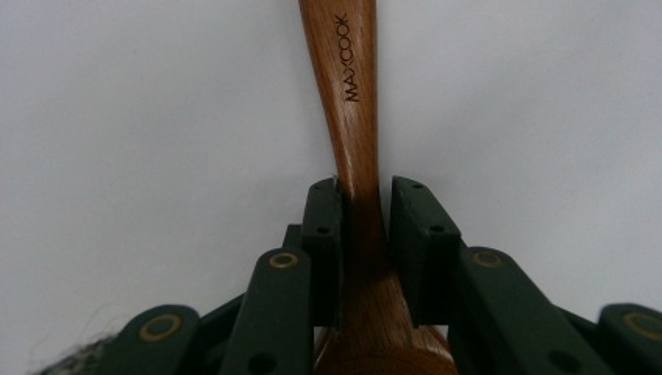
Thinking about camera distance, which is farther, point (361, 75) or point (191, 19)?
point (191, 19)

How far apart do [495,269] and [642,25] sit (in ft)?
0.362

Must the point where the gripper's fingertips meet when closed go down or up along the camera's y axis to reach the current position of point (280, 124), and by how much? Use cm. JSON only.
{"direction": "up", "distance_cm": 2.8}

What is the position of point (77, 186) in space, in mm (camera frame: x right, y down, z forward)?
(-84, 0, 111)

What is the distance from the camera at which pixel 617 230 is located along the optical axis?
11.5 centimetres

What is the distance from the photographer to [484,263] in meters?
0.069

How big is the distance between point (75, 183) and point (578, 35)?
0.175m

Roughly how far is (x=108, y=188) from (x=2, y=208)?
0.035 m

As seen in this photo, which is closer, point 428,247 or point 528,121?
point 428,247

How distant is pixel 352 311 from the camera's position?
9.5cm

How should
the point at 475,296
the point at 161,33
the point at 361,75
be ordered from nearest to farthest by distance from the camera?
the point at 475,296, the point at 361,75, the point at 161,33

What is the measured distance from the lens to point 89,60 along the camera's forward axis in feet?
0.360

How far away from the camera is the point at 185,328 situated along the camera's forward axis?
57 millimetres

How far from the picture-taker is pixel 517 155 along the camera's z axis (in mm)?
114

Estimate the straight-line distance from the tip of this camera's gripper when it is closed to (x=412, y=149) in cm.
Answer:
2.7

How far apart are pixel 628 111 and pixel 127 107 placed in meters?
0.168

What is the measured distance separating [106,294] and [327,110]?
9.6cm

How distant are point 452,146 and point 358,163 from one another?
41 mm

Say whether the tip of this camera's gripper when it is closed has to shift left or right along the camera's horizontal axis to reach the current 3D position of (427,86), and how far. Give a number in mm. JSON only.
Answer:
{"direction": "right", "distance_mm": 22}

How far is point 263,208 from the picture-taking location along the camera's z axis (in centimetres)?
11.2

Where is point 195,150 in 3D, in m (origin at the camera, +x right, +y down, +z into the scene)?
(-0.045, -0.012, 0.111)

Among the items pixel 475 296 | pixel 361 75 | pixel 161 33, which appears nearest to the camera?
pixel 475 296

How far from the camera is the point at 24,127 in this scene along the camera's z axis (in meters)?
0.110

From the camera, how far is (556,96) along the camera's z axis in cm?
11.4

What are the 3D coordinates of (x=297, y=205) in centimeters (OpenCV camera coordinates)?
(-1.1, 0.6, 11.3)

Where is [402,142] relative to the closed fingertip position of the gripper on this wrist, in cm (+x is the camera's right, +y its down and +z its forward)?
(1.4, -2.2, 0.0)

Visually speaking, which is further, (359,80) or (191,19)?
(191,19)
